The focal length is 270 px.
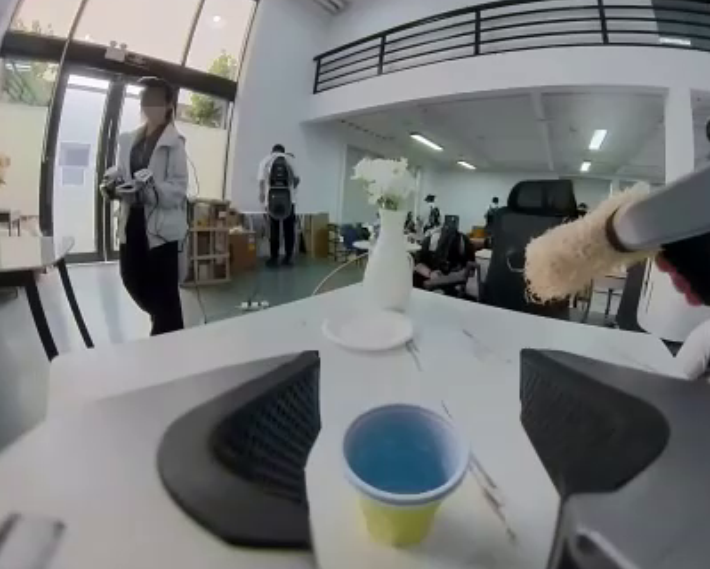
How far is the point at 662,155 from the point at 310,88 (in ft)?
20.87

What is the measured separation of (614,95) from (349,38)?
4139 mm

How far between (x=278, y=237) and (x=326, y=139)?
2082 mm

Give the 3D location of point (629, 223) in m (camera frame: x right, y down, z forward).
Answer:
(0.132, -0.023, 0.087)

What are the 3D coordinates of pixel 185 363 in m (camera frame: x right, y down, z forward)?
(-0.222, 0.109, 0.345)

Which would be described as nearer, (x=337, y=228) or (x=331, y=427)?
(x=331, y=427)

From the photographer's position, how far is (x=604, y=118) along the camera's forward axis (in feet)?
7.00

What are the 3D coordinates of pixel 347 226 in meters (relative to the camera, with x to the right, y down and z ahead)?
(-0.154, -1.087, 5.078)

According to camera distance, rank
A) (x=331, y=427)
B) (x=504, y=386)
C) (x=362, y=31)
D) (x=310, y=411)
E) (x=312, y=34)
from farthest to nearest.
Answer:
1. (x=312, y=34)
2. (x=362, y=31)
3. (x=504, y=386)
4. (x=331, y=427)
5. (x=310, y=411)

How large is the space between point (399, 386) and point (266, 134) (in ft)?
14.73

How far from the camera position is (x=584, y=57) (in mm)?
1417

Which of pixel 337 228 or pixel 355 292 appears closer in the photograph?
pixel 355 292

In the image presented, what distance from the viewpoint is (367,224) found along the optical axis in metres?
5.79

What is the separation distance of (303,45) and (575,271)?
546.4 centimetres

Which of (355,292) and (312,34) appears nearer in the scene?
(355,292)

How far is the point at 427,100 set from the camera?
2.76 m

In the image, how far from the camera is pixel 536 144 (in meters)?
3.59

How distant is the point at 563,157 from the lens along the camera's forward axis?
3.71 meters

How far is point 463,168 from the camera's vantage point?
16.391 feet

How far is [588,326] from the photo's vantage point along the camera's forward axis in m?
0.43

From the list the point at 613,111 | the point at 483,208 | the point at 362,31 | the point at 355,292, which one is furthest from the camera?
the point at 483,208

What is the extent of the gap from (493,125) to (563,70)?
1809 mm

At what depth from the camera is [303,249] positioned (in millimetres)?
4800
